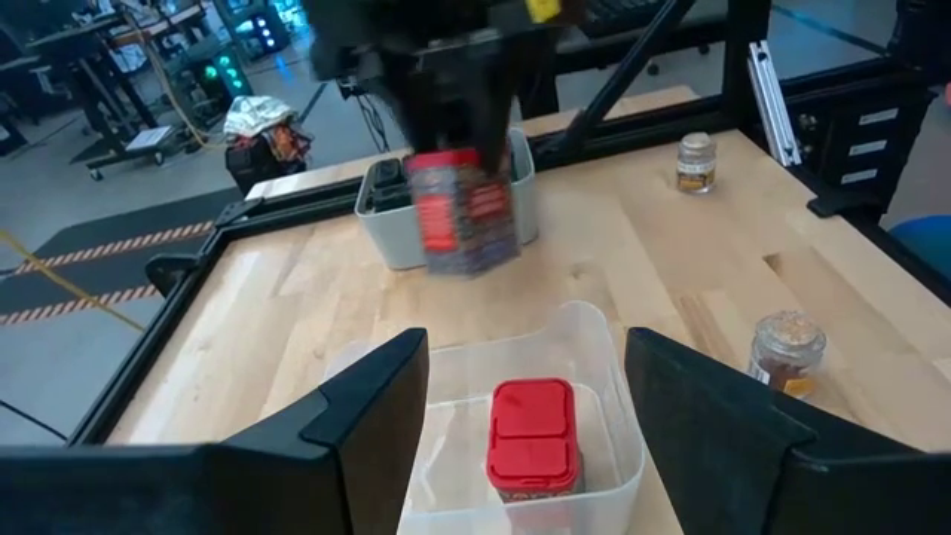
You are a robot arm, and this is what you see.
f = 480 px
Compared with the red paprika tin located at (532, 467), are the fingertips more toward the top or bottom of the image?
top
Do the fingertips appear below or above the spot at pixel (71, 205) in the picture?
below
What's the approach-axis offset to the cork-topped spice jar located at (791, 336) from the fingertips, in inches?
approx. 7.1 in
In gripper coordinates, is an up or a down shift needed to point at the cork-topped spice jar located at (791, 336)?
down
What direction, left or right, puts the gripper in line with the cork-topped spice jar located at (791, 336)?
right
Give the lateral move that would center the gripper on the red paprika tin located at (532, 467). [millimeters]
17 mm right
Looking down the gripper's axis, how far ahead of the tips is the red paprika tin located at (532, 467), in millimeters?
approx. 101 mm
